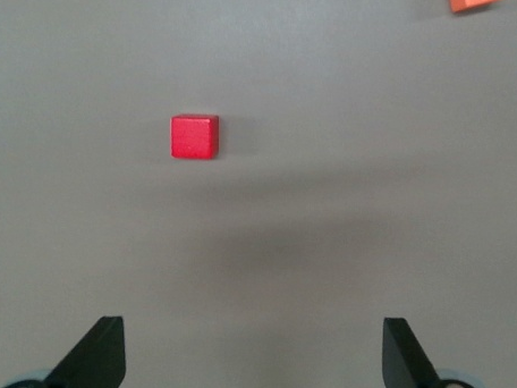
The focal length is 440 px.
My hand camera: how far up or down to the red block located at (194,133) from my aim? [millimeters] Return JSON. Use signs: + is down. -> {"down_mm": -64}
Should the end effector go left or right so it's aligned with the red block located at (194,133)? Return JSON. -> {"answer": "left"}
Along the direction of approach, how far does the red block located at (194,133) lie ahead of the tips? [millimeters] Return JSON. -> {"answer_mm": 358}
